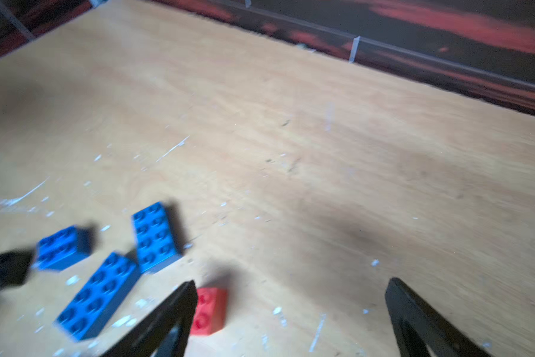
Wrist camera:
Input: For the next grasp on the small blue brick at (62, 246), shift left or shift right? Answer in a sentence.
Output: Relative to the end effector, the small blue brick at (62, 246) falls on the left.
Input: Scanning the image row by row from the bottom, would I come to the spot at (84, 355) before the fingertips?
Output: Yes.
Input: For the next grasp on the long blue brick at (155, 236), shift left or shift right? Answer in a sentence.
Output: Relative to the end effector, the long blue brick at (155, 236) falls on the left.
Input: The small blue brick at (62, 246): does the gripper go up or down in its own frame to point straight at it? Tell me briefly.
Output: It's down in the gripper's frame.
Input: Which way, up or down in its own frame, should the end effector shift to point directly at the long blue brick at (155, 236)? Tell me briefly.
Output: It's down.
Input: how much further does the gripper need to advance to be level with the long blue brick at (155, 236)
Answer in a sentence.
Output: The fingertips would draw level with the long blue brick at (155, 236) after a forward move of 9.4 cm.
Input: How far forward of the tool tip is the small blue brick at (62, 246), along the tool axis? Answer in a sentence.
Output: The approach-axis offset between the TCP and the small blue brick at (62, 246) is 8.8 cm.
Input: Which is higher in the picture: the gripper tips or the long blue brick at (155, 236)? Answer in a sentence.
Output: The long blue brick at (155, 236) is higher in the picture.
